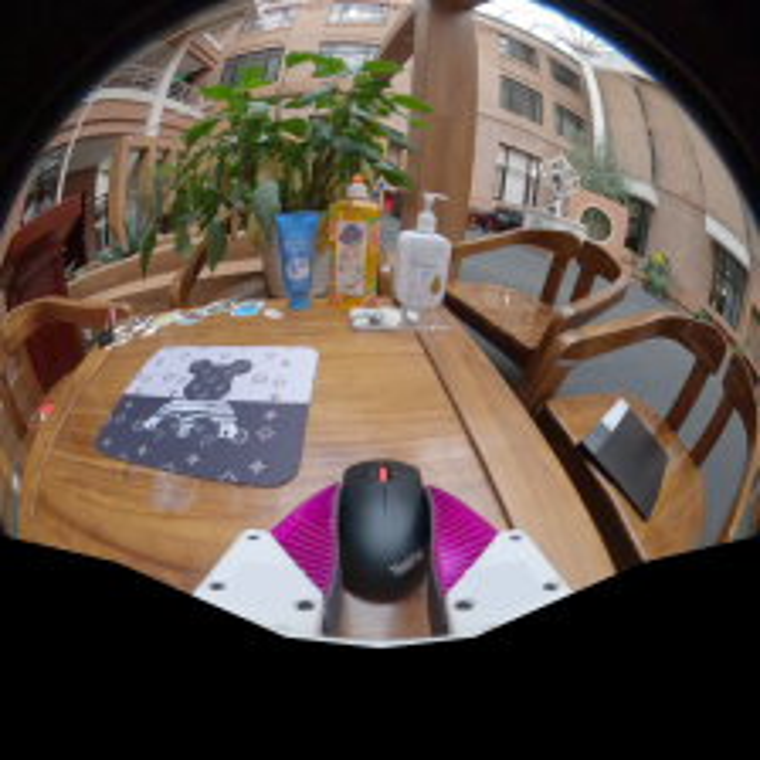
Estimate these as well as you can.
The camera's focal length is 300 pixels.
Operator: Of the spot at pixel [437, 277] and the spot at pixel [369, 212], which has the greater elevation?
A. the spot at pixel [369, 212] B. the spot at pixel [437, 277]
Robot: A
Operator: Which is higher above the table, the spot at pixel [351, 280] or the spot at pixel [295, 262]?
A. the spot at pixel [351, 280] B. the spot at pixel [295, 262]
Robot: B
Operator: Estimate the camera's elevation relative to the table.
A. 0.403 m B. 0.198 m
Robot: B
